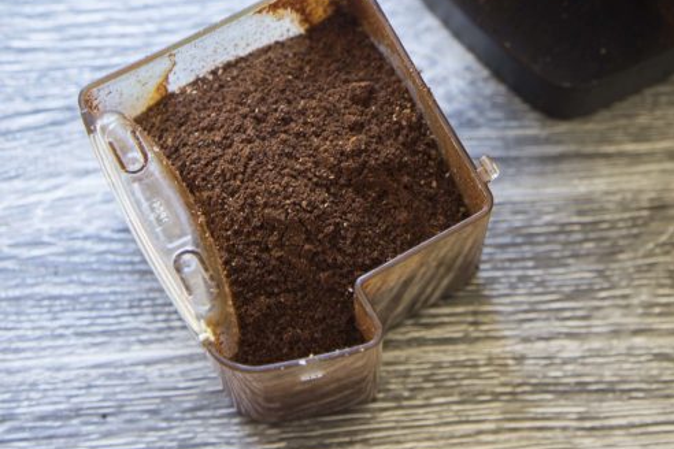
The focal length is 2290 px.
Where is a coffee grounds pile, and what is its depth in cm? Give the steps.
Position in the image: (306, 181)
Edge pixels: (303, 36), (308, 352)
Span in pixels = √((308 - 303)² + (352 - 36)²) = 316 px
Actual span ≈ 9.8 cm
Distance = focal length × actual span / span in pixels = 2290 × 9.8 / 316 = 71.0 cm
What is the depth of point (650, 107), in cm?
79.6
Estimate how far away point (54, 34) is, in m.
0.792
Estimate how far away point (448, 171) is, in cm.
71.7
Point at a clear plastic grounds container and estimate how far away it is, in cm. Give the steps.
Position in the image: (192, 237)
Edge pixels: (192, 36), (373, 393)
Span in pixels = √((373 - 192)² + (393 - 36)²) = 400 px
Actual span ≈ 12.3 cm
Distance = focal length × actual span / span in pixels = 2290 × 12.3 / 400 = 70.4 cm
